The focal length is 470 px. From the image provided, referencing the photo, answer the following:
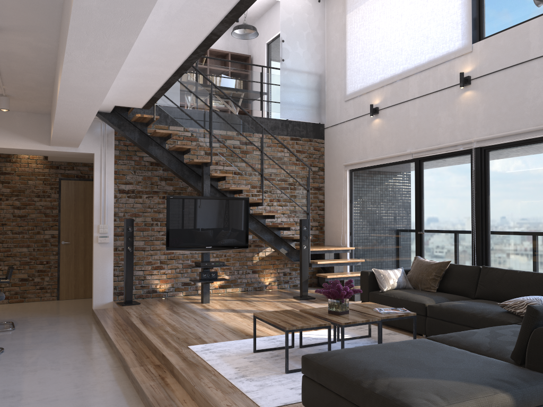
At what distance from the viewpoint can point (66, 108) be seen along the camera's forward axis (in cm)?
440

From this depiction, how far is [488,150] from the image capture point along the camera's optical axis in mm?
5524

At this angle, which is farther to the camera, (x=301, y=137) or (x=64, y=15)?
(x=301, y=137)

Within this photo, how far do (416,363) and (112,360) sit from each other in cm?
319

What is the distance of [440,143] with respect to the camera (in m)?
6.09

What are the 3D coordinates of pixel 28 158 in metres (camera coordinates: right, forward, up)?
(-4.14, 8.00, 0.89)

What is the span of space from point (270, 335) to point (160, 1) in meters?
3.22

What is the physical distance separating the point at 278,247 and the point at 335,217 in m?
1.30

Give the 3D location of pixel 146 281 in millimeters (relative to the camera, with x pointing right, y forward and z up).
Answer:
(-1888, 7110, -1073)

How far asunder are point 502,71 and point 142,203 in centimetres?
512

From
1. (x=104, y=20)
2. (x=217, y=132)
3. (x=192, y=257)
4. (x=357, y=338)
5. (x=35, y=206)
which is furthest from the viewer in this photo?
(x=35, y=206)

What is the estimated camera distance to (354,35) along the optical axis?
25.5 ft

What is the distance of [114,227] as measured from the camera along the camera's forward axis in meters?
6.92

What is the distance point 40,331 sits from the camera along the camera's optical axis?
5.85 metres

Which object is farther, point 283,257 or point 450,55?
point 283,257

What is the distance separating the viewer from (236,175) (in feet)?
25.6

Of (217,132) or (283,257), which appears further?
(283,257)

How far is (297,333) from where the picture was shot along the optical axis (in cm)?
486

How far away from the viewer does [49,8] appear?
3308 millimetres

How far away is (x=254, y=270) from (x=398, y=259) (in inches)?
94.3

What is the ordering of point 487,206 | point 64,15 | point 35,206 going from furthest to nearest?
point 35,206 > point 487,206 > point 64,15

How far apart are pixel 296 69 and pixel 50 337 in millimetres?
5725

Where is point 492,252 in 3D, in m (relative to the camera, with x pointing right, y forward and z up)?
(2.58, 5.48, -0.49)
